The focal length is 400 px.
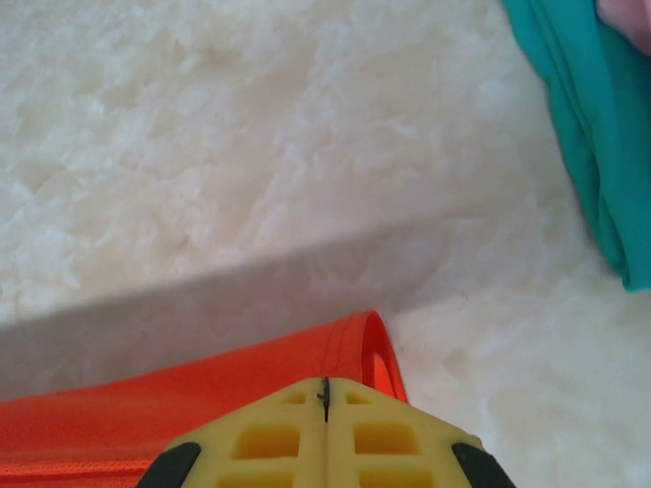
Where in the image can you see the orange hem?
(255, 377)

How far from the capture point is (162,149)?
26.6 cm

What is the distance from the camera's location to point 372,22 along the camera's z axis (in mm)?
240

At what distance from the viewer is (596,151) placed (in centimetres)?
16.9

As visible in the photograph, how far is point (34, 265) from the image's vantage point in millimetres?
276

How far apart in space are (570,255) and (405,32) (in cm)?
15.4

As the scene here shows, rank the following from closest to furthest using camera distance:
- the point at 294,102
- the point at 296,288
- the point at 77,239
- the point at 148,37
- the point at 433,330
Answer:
the point at 433,330
the point at 296,288
the point at 294,102
the point at 77,239
the point at 148,37

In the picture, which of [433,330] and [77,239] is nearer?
[433,330]

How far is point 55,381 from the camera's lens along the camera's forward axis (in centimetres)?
24.7

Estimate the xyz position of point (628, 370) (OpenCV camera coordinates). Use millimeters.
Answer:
(125, 50, 163)

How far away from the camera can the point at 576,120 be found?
0.18 meters

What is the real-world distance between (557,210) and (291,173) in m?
0.14

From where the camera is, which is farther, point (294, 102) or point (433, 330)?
point (294, 102)

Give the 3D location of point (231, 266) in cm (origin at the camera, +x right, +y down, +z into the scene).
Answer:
(-5.4, 1.1, 23.0)

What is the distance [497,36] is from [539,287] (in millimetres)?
137

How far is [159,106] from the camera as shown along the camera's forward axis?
0.28 metres

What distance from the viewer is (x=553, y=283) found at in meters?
0.18

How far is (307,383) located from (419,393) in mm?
116
